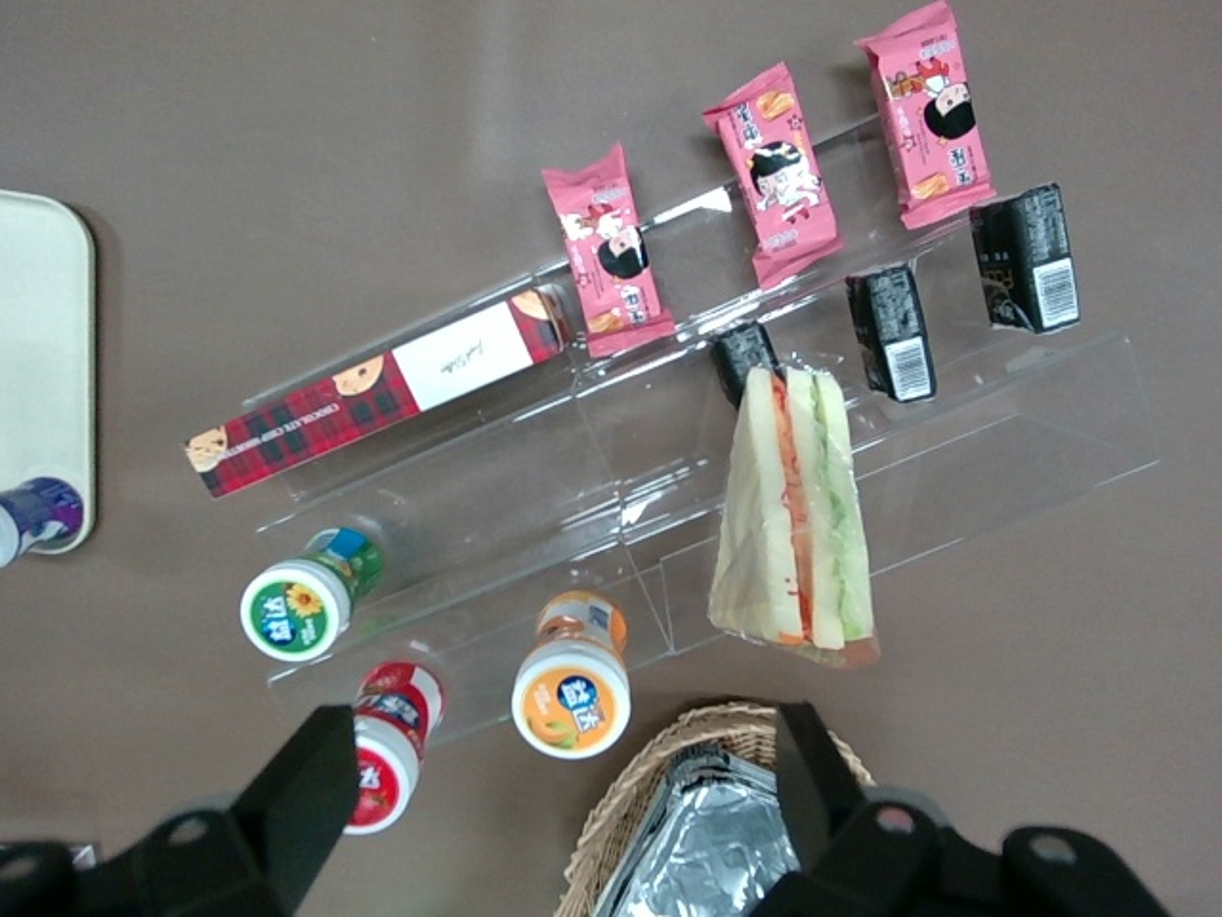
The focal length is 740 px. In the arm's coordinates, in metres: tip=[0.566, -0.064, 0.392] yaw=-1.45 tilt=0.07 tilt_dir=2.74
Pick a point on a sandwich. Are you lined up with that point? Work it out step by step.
Sandwich: pixel (791, 581)
Where the gripper would land: (628, 428)
Offset right in the image ≈ 0.076 m
Offset up in the image ≈ -0.030 m
Image right, in the arm's axes = (cos(yaw), sin(yaw)) = (cos(-1.45), sin(-1.45)) = (0.121, -0.993)
Image up, in the arm's axes = (-sin(yaw), cos(yaw)) = (0.993, 0.121)
Move = offset right * image right + offset up * image up = 0.076 * (0.121, -0.993) + (-0.030) * (0.993, 0.121) = (-0.021, -0.079) m
New position = tip + move = (0.566, -0.064) + (-0.021, -0.079) = (0.545, -0.143) m
Distance to move = sqrt((-0.021)^2 + (-0.079)^2) = 0.082 m
Lined up (within 0.02 m)? 0.082 >= 0.02, so no
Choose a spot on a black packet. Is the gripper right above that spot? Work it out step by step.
Black packet: pixel (1020, 234)
Where the gripper would land: (628, 428)
Offset right in the image ≈ 0.208 m
Offset up in the image ≈ 0.121 m
Image right, in the arm's axes = (cos(yaw), sin(yaw)) = (cos(-1.45), sin(-1.45)) = (0.121, -0.993)
Image up, in the arm's axes = (-sin(yaw), cos(yaw)) = (0.993, 0.121)
Move = offset right * image right + offset up * image up = 0.208 * (0.121, -0.993) + 0.121 * (0.993, 0.121) = (0.145, -0.192) m
New position = tip + move = (0.566, -0.064) + (0.145, -0.192) = (0.711, -0.256) m
Distance to move = sqrt(0.145^2 + (-0.192)^2) = 0.241 m
Lined up (within 0.02 m)? 0.241 >= 0.02, so no
